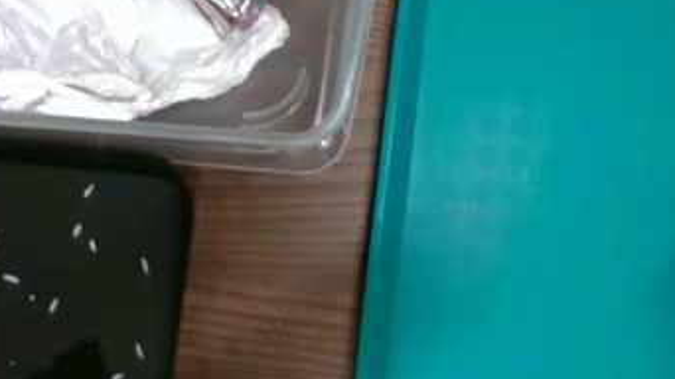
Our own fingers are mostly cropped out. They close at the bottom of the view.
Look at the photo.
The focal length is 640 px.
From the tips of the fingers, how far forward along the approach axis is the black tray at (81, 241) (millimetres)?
176 mm
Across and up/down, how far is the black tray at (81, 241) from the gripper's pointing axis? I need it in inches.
6.2 in left, 3.9 in down
